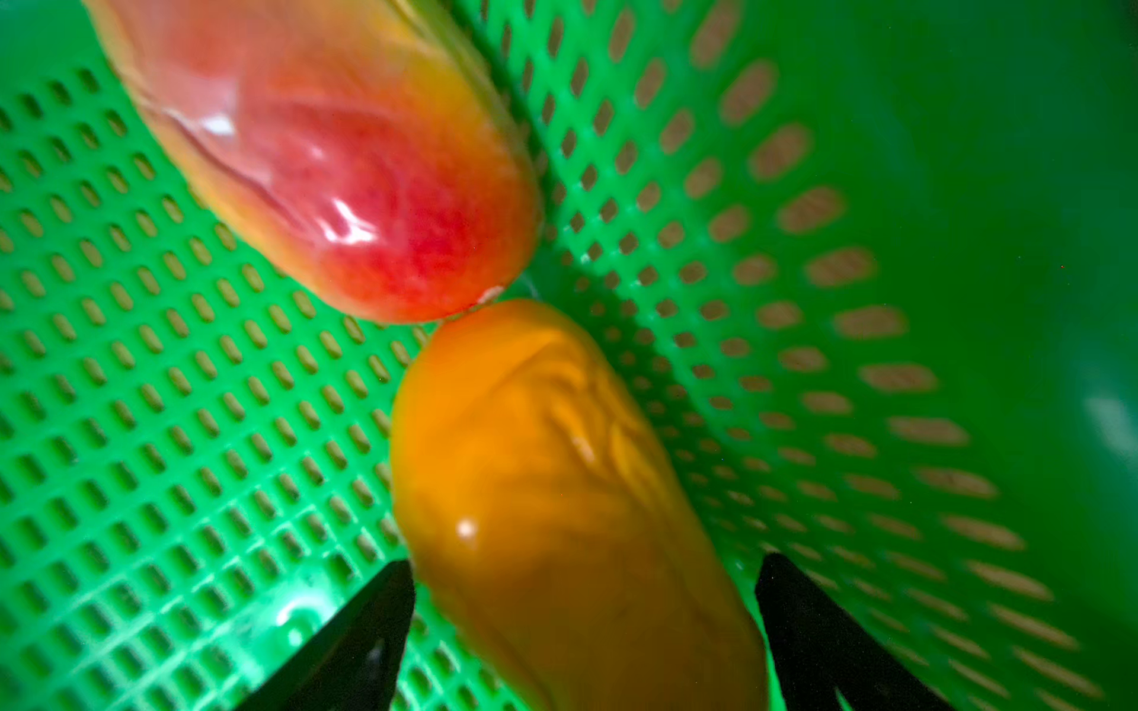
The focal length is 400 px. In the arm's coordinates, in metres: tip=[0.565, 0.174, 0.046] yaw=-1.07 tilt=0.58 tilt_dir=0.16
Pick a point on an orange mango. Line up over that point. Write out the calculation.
Orange mango: at (555, 467)
Going straight down, the gripper lands at: (578, 579)
Offset right in the picture: about -0.009 m
Offset up in the picture: about 0.027 m
Picture right, in the arm's axes = (cos(yaw), sin(yaw)) = (cos(-1.07), sin(-1.07)) = (0.480, -0.877)
Picture up, in the arm's axes = (-sin(yaw), cos(yaw)) = (0.877, 0.480)
Move = offset right * picture right + offset up * picture up = -0.009 * (0.480, -0.877) + 0.027 * (0.877, 0.480) = (0.019, 0.021) m
Goal = tip + move = (0.565, 0.174) + (0.019, 0.021) = (0.584, 0.195) m
Distance to move = sqrt(0.019^2 + 0.021^2) = 0.028 m
Lined up to begin with (within 0.02 m)? 0.028 >= 0.02, so no
